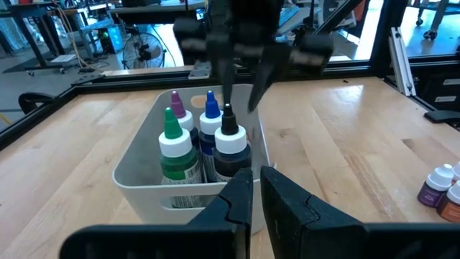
As a shutter curtain closes across the frame starting from the right, which is hidden last, the white cap at (231, 143) or the small food coloring bottle at (438, 183)?
the white cap

In standard image pixel coordinates, would the check x(the small food coloring bottle at (438, 183)) > x(the white cap at (231, 143)) pass?
yes

